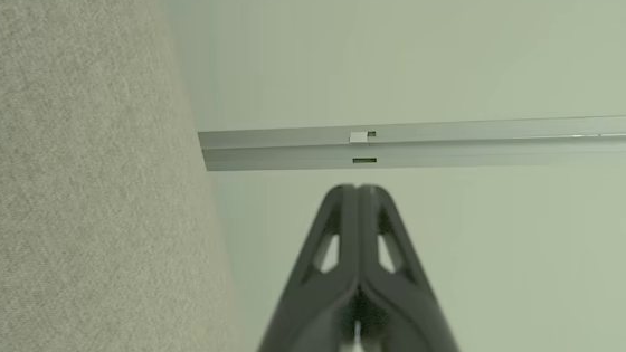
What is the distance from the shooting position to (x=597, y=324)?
2.955 feet

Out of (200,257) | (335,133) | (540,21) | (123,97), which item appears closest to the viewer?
(123,97)

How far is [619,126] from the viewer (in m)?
0.697

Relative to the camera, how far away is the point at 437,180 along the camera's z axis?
79.4cm

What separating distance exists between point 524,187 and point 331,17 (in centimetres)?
37.2

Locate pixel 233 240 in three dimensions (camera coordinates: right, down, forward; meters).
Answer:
(-0.127, 0.104, 0.894)

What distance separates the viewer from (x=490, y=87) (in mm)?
701

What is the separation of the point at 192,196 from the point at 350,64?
1.187ft

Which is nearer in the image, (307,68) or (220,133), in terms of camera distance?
(307,68)

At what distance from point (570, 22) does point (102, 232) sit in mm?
591

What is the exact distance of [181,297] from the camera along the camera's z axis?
0.377m

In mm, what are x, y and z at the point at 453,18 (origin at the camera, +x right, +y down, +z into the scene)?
(174, -195, 658)

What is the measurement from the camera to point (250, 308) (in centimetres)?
96.3

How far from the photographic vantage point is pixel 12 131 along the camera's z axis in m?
0.214

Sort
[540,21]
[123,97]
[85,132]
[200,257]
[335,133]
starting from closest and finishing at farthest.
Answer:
[85,132] < [123,97] < [200,257] < [540,21] < [335,133]

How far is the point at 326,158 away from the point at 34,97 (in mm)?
584

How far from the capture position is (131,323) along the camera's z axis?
11.92 inches

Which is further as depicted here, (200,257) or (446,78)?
(446,78)

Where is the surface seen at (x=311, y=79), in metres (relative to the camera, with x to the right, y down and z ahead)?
(0.000, -0.130, 0.726)

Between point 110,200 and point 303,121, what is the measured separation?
49.6cm

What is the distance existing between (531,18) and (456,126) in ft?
0.553

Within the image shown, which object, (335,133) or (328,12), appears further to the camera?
(335,133)

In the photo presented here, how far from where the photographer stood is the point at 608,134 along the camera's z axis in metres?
0.708
